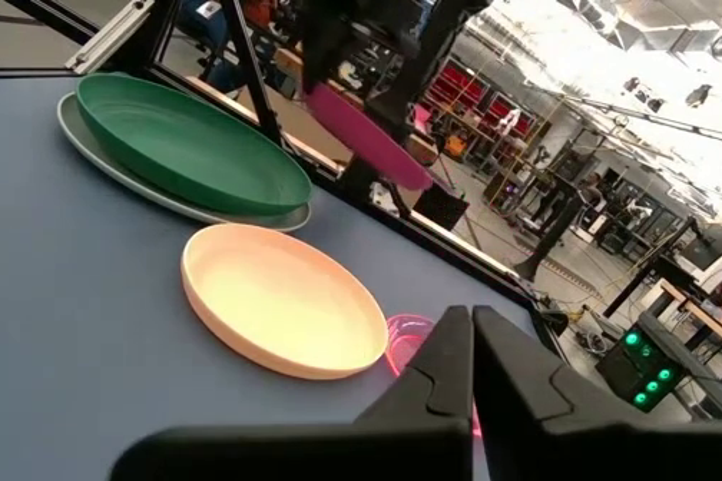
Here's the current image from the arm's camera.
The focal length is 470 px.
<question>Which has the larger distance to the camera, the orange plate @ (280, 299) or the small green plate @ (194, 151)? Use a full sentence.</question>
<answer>Between the small green plate @ (194, 151) and the orange plate @ (280, 299), the one that lies farther from the camera is the small green plate.</answer>
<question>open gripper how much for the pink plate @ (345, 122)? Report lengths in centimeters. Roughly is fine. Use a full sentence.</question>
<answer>Width-wise, the pink plate @ (345, 122) comes in at 4 cm.</answer>
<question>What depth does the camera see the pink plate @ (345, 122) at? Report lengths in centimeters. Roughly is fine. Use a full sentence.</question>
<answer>The camera is separated from the pink plate @ (345, 122) by 48 cm.</answer>
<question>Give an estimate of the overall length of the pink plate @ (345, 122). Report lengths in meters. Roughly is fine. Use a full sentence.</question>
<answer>The maximum extent of the pink plate @ (345, 122) is roughly 0.15 m.</answer>
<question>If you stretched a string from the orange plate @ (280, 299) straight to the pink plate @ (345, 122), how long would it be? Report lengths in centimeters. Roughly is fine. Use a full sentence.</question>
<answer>distance from the orange plate @ (280, 299) to the pink plate @ (345, 122) is roughly 20 cm</answer>
